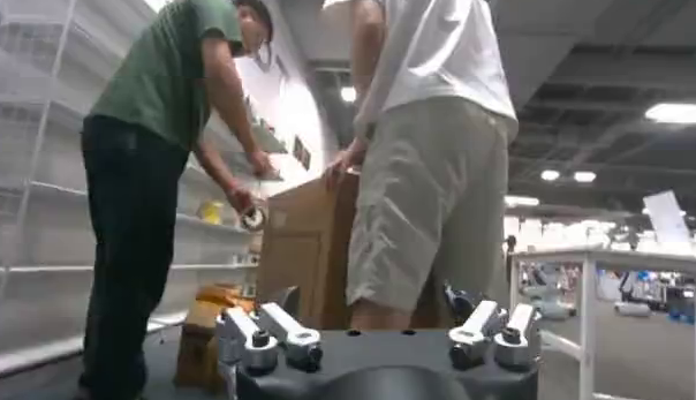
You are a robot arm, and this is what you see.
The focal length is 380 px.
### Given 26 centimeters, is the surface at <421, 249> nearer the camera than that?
No

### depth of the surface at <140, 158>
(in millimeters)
905 millimeters or so.

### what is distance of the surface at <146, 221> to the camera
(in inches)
36.6 inches or so.

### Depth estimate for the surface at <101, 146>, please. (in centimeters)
Estimated at 88.4 centimeters.

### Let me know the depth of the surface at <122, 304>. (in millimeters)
Depth: 940 millimeters.

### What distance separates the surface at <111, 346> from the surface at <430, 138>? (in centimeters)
roughly 93.6 centimeters

